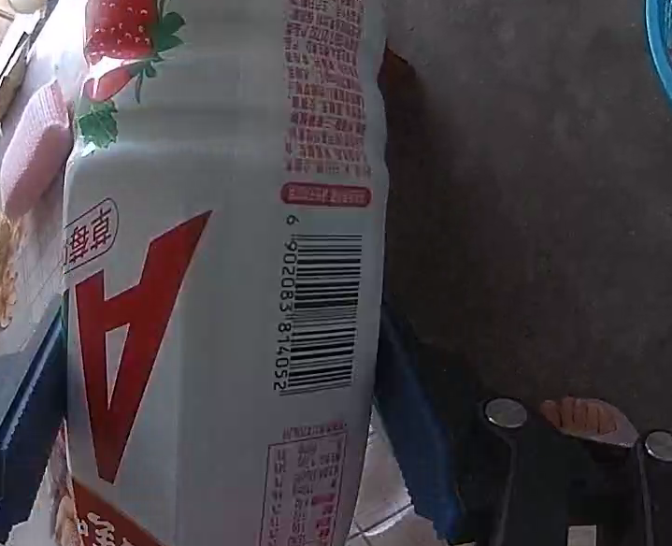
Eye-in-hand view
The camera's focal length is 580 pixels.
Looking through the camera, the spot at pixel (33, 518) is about 0.342 meters away.
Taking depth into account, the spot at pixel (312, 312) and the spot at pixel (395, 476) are 0.106 meters apart.
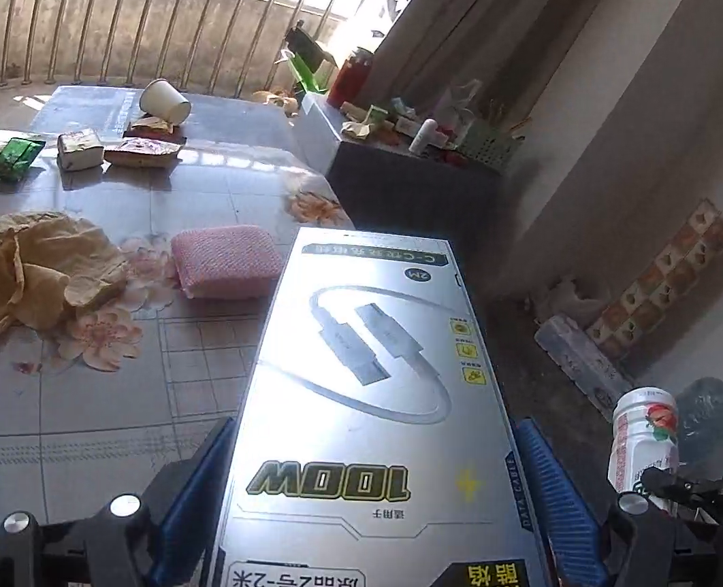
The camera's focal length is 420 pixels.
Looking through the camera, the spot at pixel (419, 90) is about 1.239 meters away.
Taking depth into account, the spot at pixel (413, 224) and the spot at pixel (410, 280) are 1.087 meters apart.
